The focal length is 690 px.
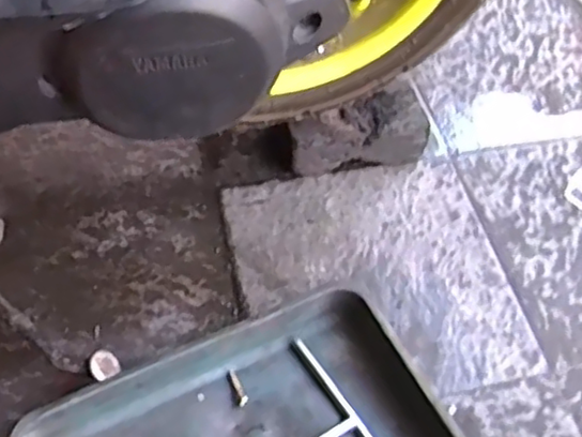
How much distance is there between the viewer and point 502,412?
0.673 meters

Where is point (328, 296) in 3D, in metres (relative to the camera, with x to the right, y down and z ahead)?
(0.037, 0.077, 0.686)

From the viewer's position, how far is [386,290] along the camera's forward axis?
0.739 meters

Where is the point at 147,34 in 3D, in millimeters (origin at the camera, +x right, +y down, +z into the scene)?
(-82, -104, 394)

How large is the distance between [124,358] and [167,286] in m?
0.087

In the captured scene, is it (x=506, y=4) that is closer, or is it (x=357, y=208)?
(x=357, y=208)

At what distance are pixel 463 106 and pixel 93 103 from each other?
1.972ft

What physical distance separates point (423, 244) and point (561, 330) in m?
0.168

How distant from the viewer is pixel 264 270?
74.6 centimetres

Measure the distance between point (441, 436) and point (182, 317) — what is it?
277 millimetres

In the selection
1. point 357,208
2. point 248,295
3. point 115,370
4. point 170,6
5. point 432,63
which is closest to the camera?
point 170,6

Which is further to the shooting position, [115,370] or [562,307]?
[562,307]

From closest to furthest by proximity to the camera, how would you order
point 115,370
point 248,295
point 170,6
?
point 170,6 < point 115,370 < point 248,295

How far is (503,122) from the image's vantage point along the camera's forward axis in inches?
35.61

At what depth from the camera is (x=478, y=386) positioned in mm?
683

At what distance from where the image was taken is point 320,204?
2.639ft

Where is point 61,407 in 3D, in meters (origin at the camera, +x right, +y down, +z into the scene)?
(-0.199, 0.163, 0.598)

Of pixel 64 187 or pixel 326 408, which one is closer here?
pixel 326 408

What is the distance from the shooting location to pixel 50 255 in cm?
74.4

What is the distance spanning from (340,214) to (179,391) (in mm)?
276

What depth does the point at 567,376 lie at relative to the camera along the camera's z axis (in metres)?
0.698

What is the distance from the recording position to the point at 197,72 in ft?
1.379

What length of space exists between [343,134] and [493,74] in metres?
0.283
